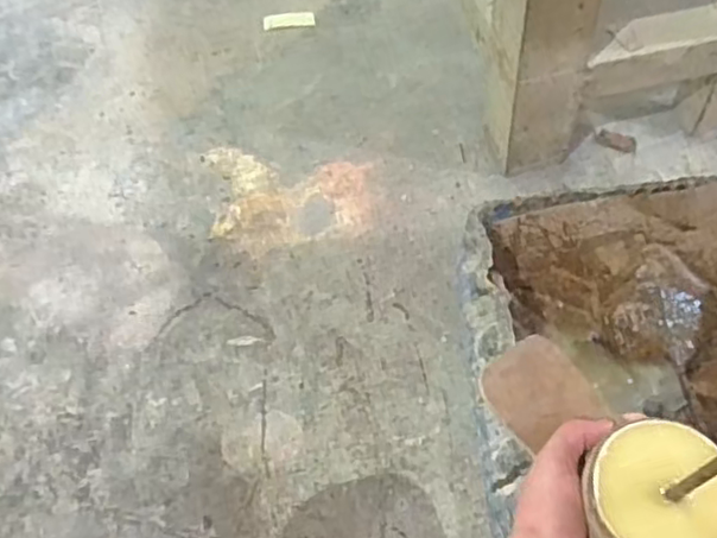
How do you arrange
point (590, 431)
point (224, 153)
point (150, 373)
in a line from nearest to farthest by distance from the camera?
point (590, 431), point (150, 373), point (224, 153)

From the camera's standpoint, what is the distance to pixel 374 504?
65.9cm

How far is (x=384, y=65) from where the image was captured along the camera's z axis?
92.5 cm

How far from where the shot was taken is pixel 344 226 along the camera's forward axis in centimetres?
81.0

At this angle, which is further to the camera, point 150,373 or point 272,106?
point 272,106

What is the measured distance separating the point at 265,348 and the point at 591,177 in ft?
1.336

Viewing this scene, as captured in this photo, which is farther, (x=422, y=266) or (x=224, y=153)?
(x=224, y=153)

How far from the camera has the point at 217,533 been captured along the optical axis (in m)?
0.658

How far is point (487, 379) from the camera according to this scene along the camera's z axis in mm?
471

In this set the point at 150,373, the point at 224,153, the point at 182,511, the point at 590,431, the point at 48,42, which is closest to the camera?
the point at 590,431

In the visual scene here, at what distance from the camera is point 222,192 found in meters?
0.848

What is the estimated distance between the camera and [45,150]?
90.0 centimetres

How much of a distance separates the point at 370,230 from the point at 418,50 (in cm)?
27.6

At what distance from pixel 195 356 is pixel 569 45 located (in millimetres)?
474

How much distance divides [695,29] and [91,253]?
67.9 cm

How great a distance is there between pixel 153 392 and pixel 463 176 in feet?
1.332

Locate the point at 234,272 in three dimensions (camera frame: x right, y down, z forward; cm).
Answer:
(-13.3, 0.4, 79.4)

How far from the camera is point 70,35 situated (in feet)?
3.265

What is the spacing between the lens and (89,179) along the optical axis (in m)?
0.872

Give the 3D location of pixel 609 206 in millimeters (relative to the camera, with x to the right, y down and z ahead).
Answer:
(227, -57, 645)

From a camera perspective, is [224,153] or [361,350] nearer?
[361,350]

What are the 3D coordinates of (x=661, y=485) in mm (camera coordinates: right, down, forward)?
(162, 116, 380)

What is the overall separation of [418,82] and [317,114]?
13.3 cm
